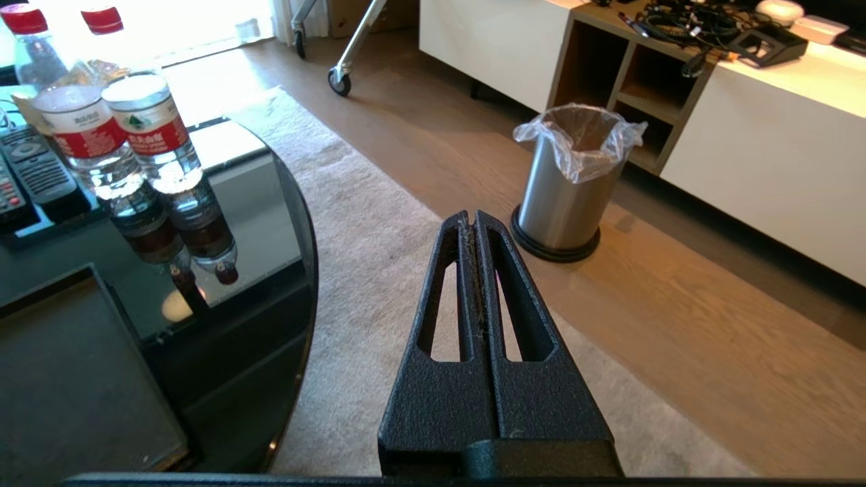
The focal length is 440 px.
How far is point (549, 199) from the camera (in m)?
1.02
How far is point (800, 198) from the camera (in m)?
0.93
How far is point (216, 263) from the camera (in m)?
0.47
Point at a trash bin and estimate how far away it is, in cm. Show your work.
Position in the image: (584, 137)
Endpoints: (539, 257), (587, 106)
Size in pixels = sqrt((587 - 539)^2 + (257 - 106)^2) = 158 px
Real size: about 36.7 cm
Depth = focal length * real size / size in pixels = 440 * 36.7 / 158 = 102.2 cm
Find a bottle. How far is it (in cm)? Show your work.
Position in the image: (137, 93)
Endpoints: (113, 112), (166, 83)
Size in pixels = sqrt((166 - 113)^2 + (112 - 83)^2) = 60 px
Real size: about 6.1 cm
Depth = focal length * real size / size in pixels = 440 * 6.1 / 60 = 44.7 cm
